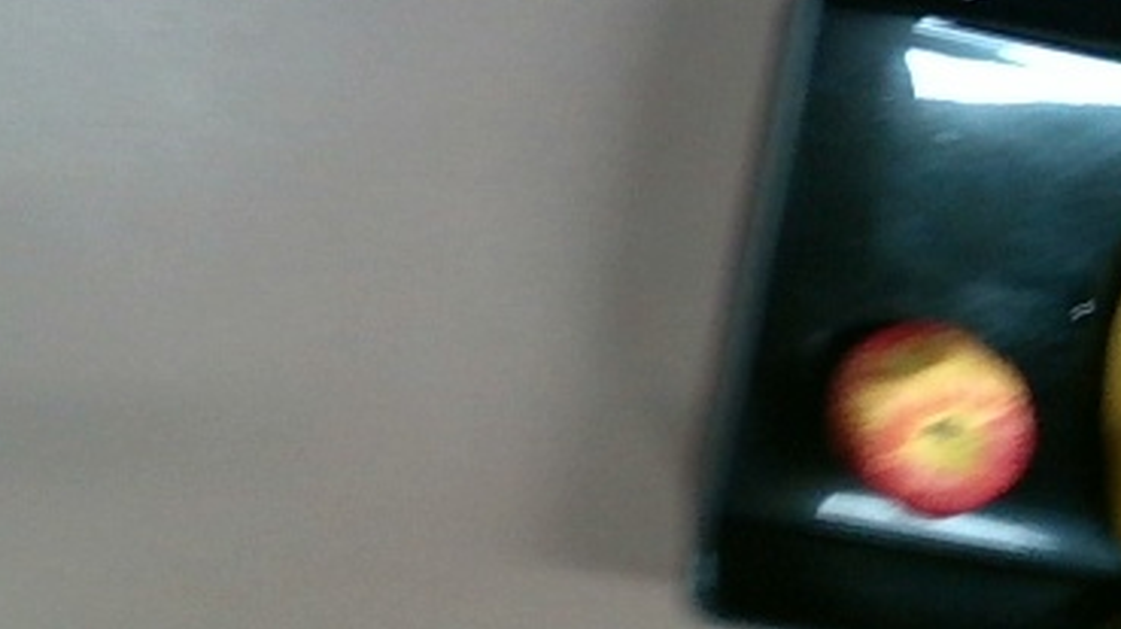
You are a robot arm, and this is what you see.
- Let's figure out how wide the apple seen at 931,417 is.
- 7.8 cm
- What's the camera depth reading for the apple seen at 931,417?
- 43.4 cm
